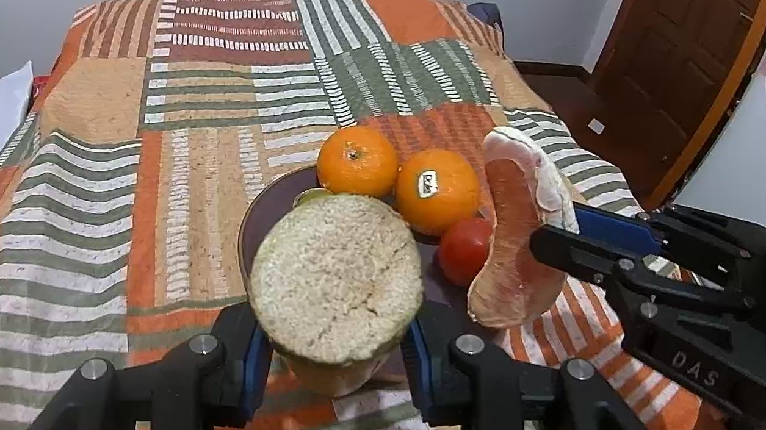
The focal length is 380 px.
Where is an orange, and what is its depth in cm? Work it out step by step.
Pixel: (356, 160)
Endpoints: (318, 156), (398, 164)
Apparent size = √((398 − 318)² + (164 − 156)²) = 80 px
True size ≈ 6.0 cm
Depth = focal length × true size / apparent size = 380 × 6.0 / 80 = 28.5 cm
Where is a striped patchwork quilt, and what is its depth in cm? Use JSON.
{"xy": [94, 240], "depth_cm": 23.5}
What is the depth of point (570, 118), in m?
1.566
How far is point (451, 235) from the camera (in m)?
0.240
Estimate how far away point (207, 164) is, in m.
0.318
